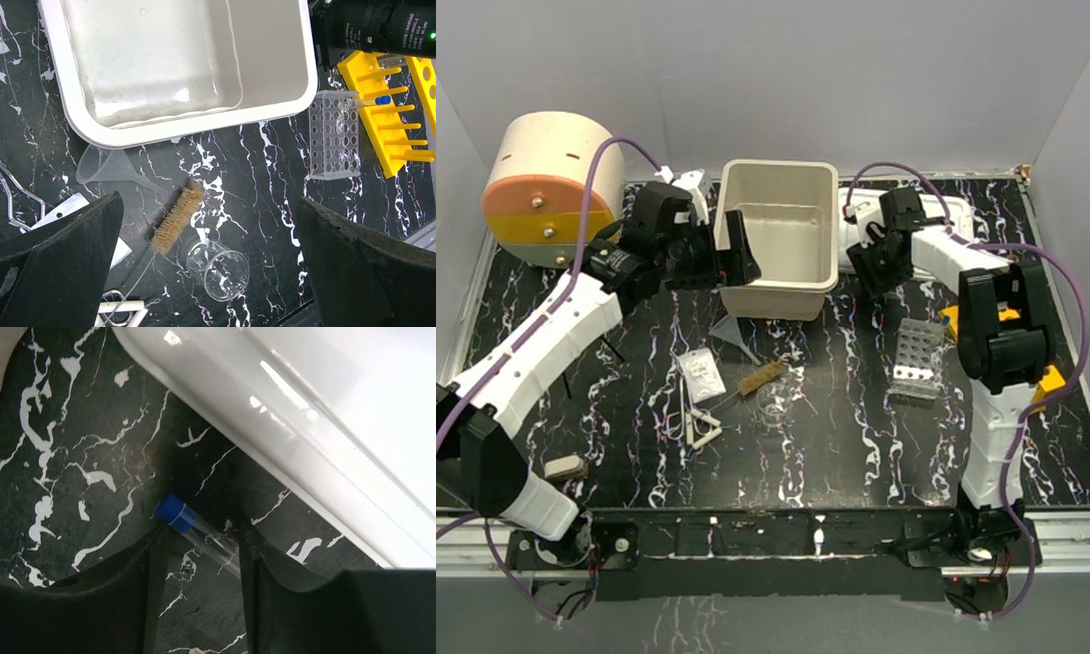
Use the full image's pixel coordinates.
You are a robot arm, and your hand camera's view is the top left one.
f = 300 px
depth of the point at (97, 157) 31.6 cm
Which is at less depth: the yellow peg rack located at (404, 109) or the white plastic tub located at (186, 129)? The white plastic tub
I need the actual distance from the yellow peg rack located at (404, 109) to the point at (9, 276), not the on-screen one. 53.5 cm
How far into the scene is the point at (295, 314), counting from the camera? 47.1 cm
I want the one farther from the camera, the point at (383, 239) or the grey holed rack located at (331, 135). The grey holed rack located at (331, 135)
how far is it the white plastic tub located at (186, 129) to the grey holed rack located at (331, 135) 34.1 cm
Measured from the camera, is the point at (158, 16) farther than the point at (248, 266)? No
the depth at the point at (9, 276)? 6.6 cm
